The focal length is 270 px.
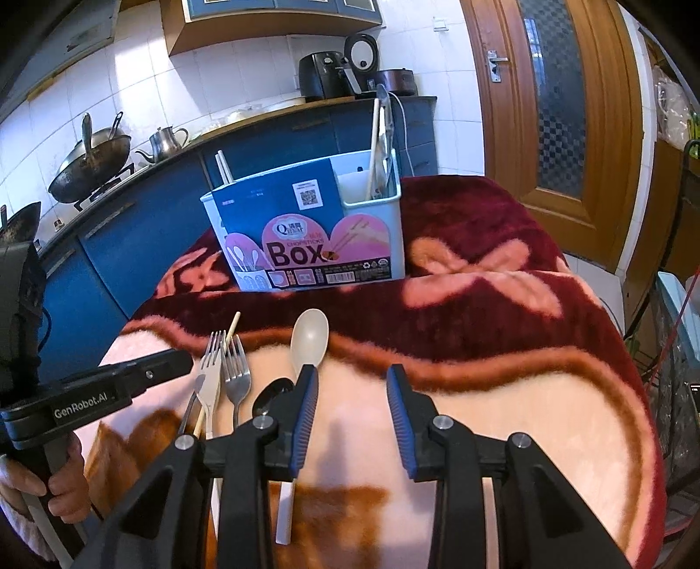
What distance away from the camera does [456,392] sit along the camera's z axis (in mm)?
150

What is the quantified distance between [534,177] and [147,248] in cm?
159.3

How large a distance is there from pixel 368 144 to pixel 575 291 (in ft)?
3.251

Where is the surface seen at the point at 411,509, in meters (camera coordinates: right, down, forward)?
(0.030, 0.103, 0.103)

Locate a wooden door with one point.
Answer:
(556, 110)

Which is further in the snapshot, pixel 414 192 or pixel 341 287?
pixel 414 192

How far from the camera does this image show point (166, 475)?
50mm

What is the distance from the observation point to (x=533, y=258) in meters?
0.243

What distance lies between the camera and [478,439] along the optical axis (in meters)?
0.071

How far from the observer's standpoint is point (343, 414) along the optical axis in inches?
6.09

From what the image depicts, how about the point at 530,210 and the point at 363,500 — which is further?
the point at 530,210

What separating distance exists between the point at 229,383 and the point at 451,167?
1.574 metres

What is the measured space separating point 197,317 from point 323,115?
0.811m

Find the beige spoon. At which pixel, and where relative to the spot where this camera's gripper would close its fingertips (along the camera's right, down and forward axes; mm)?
(309, 335), offset (-31, -13, 68)

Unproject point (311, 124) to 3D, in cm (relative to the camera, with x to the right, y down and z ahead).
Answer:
(-12.7, -58.1, 72.6)

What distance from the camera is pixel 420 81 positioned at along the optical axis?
1067 millimetres

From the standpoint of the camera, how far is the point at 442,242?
0.285 m

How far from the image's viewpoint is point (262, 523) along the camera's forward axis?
42mm

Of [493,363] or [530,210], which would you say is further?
[530,210]
